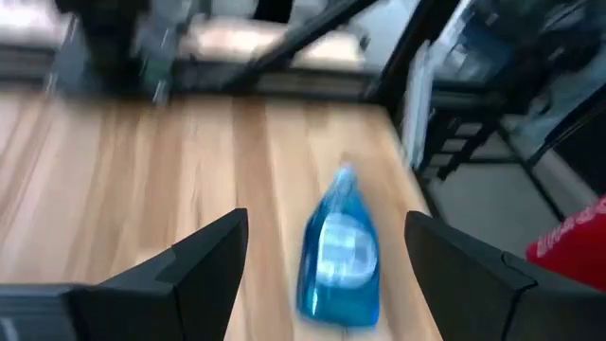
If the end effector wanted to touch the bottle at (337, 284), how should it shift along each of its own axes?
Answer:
Head 0.6 in to the right, 4.5 in down and 4.2 in forward.
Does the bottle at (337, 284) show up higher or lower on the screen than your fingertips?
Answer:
In the image, the bottle at (337, 284) appears lower than the fingertips.
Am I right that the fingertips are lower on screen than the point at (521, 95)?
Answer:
Yes.
